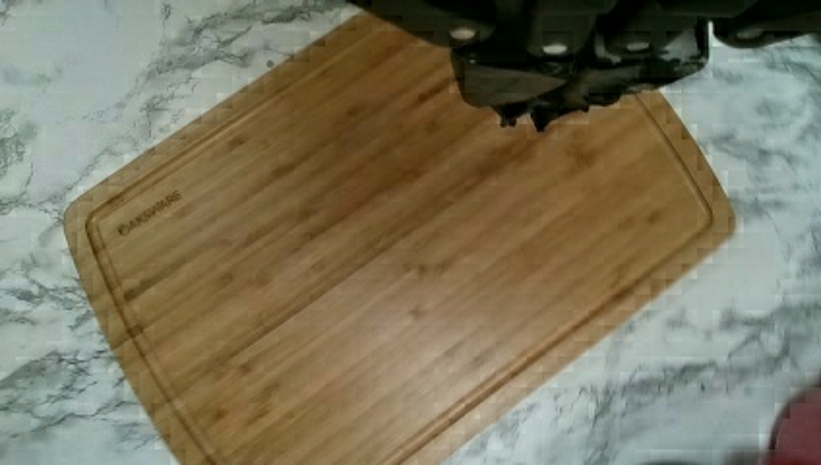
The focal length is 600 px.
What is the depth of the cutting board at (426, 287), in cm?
43.3
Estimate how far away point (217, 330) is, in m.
0.413
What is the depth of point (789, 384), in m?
0.427
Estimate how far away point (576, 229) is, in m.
0.427
